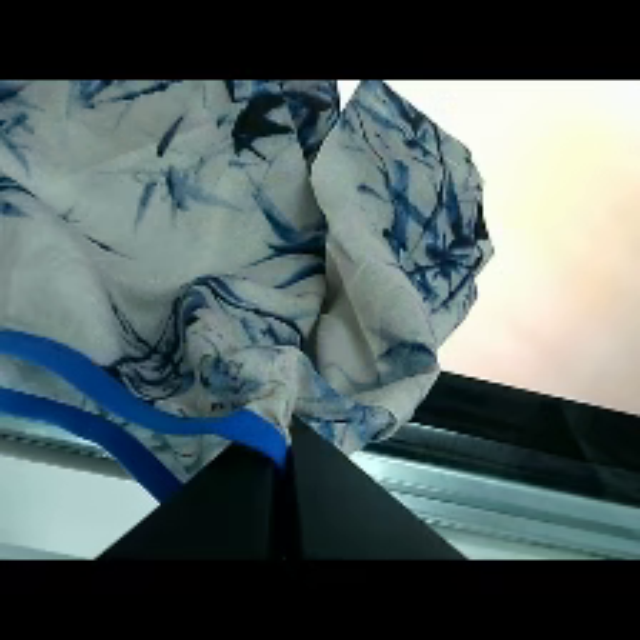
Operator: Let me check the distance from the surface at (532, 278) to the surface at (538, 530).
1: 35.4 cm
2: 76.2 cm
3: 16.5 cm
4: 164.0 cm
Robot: 3
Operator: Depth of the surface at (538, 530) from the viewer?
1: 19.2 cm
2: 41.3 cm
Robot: 2
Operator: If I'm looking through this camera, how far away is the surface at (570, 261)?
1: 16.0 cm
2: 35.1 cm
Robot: 2
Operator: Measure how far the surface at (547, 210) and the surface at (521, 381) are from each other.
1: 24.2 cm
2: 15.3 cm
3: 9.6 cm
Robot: 3
